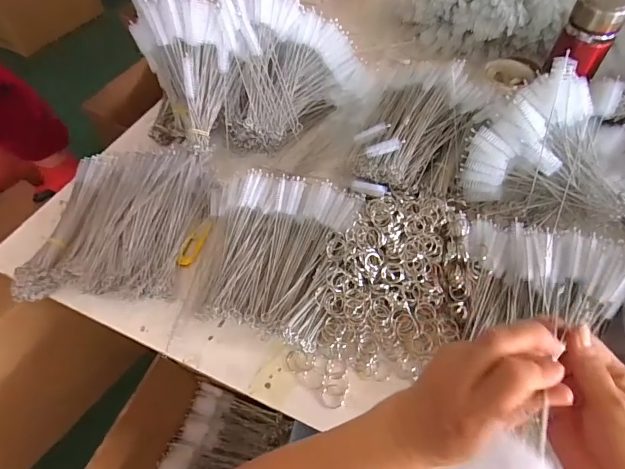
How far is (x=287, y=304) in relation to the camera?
1.554ft

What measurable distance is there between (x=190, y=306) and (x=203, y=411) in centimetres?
52.8

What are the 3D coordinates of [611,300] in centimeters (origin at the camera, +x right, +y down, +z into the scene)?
(32.0, 7.1, 38.6)

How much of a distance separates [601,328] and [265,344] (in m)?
0.380

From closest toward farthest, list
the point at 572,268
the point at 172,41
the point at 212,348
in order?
1. the point at 572,268
2. the point at 212,348
3. the point at 172,41

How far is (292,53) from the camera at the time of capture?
605 mm

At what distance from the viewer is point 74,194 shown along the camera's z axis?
59.5 cm

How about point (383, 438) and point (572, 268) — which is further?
point (572, 268)

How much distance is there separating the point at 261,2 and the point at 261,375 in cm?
49.4

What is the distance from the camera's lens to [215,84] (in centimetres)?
57.0

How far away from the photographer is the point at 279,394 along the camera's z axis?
44.2 centimetres

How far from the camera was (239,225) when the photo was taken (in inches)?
20.89

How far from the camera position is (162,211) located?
553 millimetres

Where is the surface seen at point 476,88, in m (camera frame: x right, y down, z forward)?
(0.240, -0.213, 0.547)

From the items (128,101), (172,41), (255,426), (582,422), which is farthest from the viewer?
(128,101)

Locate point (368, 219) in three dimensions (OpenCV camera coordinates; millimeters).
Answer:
(73, -20, 501)

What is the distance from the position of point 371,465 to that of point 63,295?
0.460 meters

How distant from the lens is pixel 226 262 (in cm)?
51.5

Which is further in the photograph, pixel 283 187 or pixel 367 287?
pixel 283 187

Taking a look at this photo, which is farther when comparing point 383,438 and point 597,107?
point 597,107

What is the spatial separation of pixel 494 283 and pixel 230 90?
461mm

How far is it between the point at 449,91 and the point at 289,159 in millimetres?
261

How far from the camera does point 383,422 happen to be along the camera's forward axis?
0.936 ft
